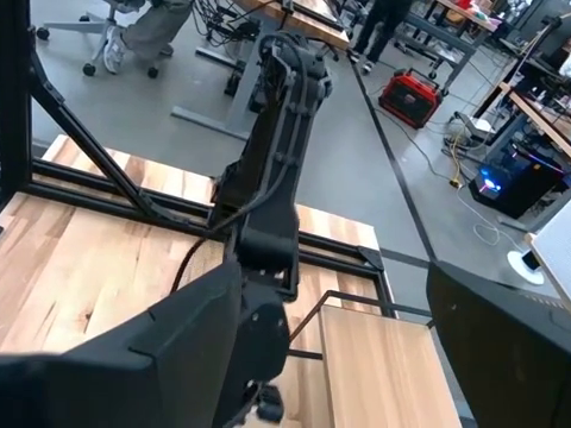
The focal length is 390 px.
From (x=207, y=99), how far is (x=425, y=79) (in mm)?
2297

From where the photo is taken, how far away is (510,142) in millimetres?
3233

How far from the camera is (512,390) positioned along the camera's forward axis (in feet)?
0.232

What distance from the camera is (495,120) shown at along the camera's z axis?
3815 mm

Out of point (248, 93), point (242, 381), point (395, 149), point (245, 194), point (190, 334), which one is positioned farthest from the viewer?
point (395, 149)

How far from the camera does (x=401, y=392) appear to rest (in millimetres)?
514

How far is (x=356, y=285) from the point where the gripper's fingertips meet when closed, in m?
0.749

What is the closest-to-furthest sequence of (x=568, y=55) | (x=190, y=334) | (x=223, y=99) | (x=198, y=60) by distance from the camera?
(x=190, y=334), (x=223, y=99), (x=198, y=60), (x=568, y=55)

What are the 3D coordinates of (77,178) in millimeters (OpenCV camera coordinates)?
(-374, -63, 712)

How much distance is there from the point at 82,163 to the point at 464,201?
9.460ft

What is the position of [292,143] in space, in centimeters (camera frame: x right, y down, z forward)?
(0.8, -7.8, 43.1)

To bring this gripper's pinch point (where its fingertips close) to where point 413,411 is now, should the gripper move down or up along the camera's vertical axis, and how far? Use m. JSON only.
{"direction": "down", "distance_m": 0.240}

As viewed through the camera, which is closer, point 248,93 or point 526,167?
point 248,93

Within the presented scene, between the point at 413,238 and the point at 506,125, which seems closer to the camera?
the point at 413,238

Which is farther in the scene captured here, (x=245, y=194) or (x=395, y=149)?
(x=395, y=149)

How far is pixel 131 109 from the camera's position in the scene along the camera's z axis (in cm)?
216.1

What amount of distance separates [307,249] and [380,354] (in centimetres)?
33.2

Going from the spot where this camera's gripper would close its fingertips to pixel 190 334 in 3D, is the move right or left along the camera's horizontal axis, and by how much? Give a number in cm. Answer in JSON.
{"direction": "left", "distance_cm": 3.1}

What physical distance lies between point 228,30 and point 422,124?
76.48 inches

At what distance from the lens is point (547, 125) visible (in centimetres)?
278.2

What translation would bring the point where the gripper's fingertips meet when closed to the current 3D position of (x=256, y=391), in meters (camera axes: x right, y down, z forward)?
(-0.040, 0.144, 0.247)

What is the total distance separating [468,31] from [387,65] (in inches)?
35.75

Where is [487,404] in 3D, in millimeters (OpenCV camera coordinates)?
(42, 39, 79)

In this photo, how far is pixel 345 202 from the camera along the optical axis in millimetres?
2358

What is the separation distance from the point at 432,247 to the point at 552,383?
2.477 m

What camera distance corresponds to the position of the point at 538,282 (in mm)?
2530

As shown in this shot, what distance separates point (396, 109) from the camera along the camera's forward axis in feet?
11.816
